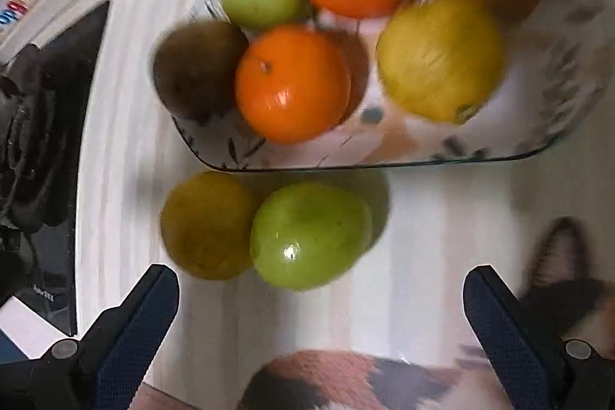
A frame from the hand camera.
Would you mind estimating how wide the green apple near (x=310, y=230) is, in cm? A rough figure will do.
Maybe 5 centimetres.
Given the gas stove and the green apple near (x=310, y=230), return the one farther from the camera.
Looks like the gas stove.
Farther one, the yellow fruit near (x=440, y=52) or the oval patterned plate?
The oval patterned plate lies farther out.
